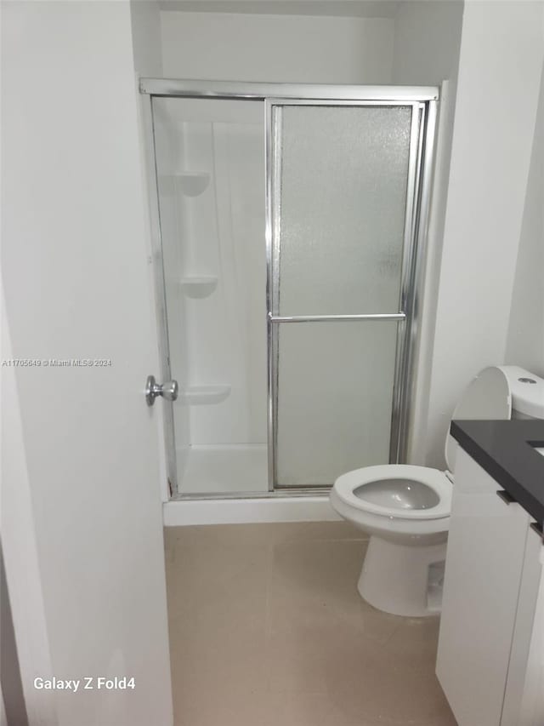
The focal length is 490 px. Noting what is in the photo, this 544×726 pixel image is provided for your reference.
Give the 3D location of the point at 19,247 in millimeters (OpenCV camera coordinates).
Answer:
(-317, -145, 610)

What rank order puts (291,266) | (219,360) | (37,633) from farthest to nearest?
(219,360)
(291,266)
(37,633)

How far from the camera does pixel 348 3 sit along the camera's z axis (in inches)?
88.7

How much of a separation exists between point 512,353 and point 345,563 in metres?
1.12

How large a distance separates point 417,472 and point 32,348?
162 centimetres

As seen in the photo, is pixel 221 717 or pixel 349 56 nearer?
pixel 221 717

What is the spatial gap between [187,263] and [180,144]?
24.4 inches

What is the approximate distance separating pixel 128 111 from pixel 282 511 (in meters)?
1.88

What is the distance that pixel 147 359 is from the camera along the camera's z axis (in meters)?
1.10

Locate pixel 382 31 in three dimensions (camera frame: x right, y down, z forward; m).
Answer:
(0.55, -1.66, 2.43)

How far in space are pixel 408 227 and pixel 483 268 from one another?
1.16 feet

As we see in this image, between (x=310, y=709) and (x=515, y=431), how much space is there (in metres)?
1.02

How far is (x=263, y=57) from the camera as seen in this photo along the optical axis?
2.44 metres

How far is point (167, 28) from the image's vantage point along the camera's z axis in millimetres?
2361

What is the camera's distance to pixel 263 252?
2.75m

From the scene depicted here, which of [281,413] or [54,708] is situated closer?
[54,708]

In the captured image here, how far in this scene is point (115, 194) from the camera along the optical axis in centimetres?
87

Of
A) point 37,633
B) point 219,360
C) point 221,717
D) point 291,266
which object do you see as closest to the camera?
point 37,633

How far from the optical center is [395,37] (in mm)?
2424

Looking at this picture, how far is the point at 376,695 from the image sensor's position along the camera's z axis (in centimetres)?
147

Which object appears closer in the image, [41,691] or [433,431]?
[41,691]

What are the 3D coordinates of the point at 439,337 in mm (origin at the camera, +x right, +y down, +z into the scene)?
(710, -108, 2064)

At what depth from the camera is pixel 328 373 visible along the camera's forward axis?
2.35 metres
